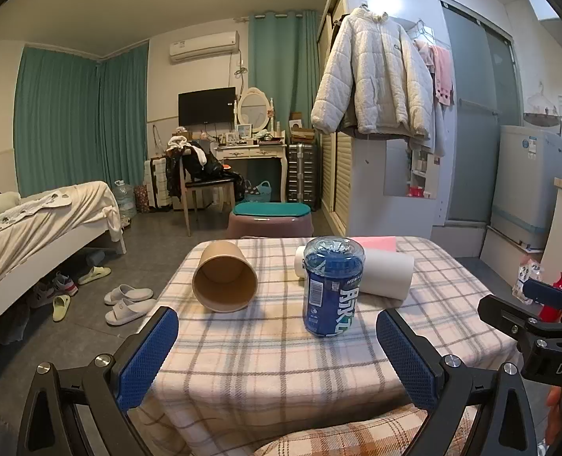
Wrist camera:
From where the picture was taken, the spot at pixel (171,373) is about 8.3 in away.
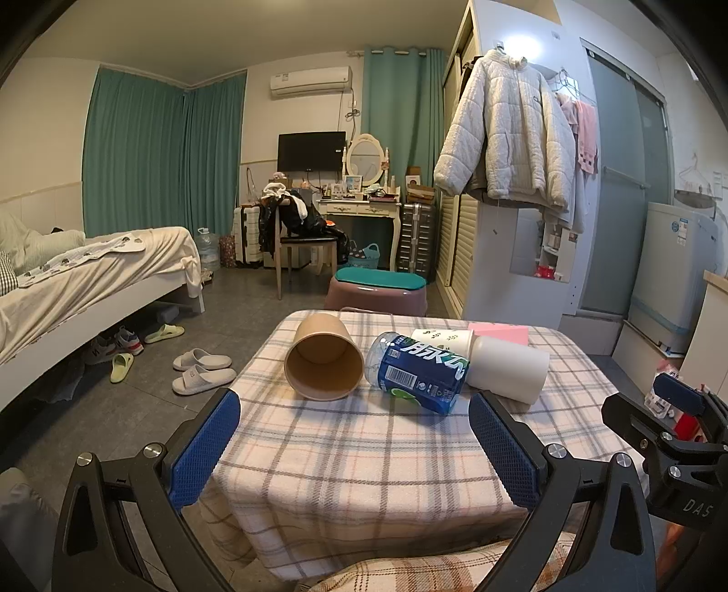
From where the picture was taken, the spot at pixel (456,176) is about 36.4 in away.
